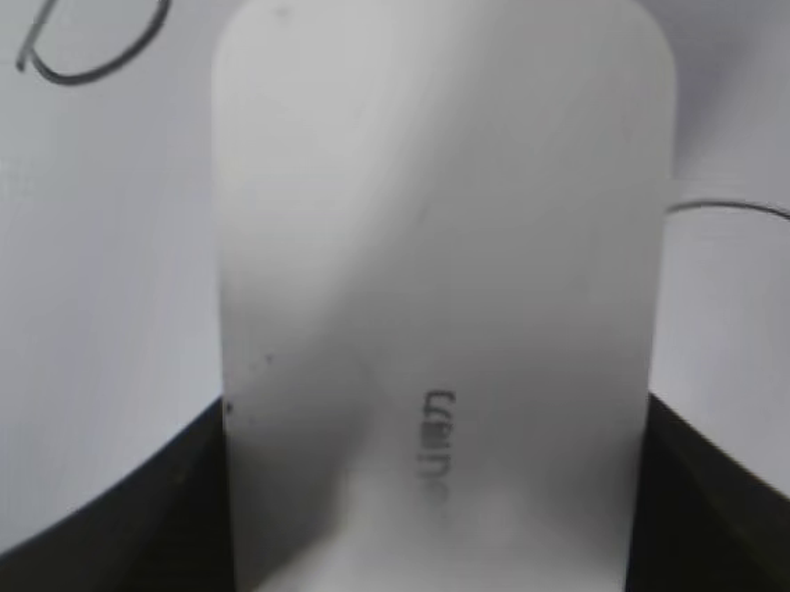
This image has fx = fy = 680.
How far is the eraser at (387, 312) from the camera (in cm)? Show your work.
Actual size ≈ 6.2 cm
Endpoints: (221, 312), (654, 312)
Apparent size = 654 - 221 = 433 px
Depth = focal length · actual size / apparent size = 680 · 6.2 / 433 = 9.7 cm
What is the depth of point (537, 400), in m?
0.10
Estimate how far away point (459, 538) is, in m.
0.10
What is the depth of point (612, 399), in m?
0.10
